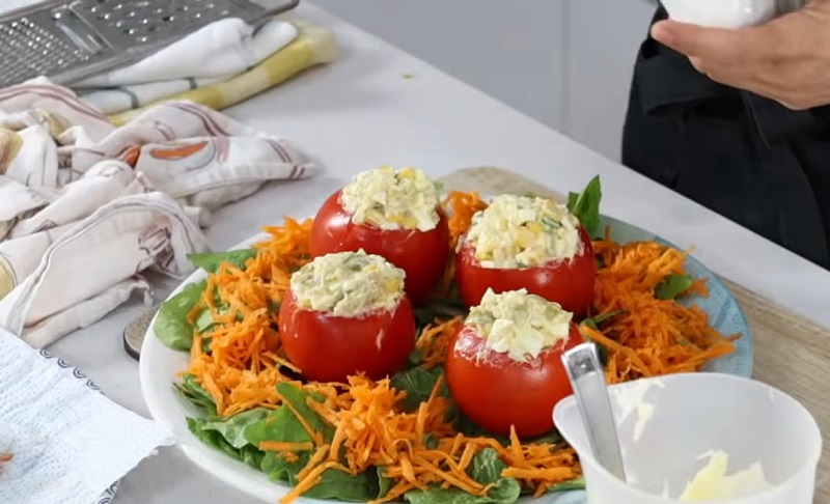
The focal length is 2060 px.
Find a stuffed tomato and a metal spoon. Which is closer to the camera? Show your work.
Stuffed tomato: at (512, 363), depth ≈ 112.1 cm
Metal spoon: at (595, 406), depth ≈ 96.5 cm
Comparison: 96.5 < 112.1
Closer to the camera: metal spoon
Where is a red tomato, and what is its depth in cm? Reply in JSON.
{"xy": [532, 279], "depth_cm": 119.0}
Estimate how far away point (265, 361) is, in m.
1.199
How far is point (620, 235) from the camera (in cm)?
131.7
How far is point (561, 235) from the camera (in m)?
1.199
